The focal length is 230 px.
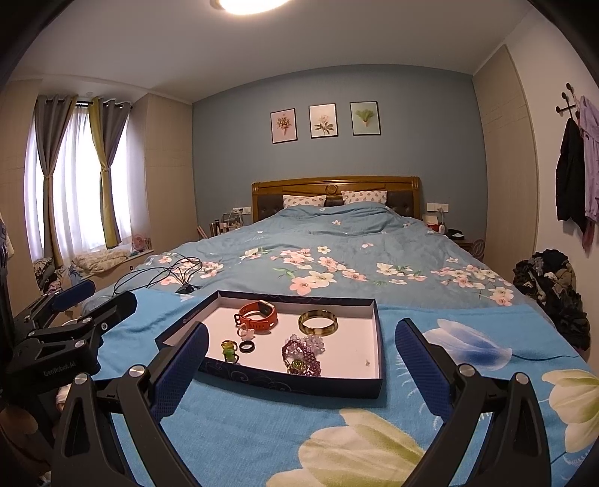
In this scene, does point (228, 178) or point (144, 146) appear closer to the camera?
point (144, 146)

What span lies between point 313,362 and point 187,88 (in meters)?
3.129

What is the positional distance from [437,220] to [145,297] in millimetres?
2489

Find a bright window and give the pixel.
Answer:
(75,180)

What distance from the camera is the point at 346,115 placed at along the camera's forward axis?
81.17 inches

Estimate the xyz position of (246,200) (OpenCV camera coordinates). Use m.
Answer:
(-0.651, -0.711, 2.649)

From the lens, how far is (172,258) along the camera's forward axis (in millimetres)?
1118

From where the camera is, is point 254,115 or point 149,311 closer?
point 149,311

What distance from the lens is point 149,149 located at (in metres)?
1.986

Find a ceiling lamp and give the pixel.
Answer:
(248,4)

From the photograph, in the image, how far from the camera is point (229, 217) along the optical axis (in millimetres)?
2711

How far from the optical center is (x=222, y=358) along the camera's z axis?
285mm

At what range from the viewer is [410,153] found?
1.995 meters

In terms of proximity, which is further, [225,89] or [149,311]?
[225,89]

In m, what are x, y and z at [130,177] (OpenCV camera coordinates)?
(-2.020, -0.972, 2.056)

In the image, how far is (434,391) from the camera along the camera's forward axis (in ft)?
0.217

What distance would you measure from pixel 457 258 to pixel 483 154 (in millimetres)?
1897

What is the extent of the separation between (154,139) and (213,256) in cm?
203.9

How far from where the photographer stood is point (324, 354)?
11.35 inches
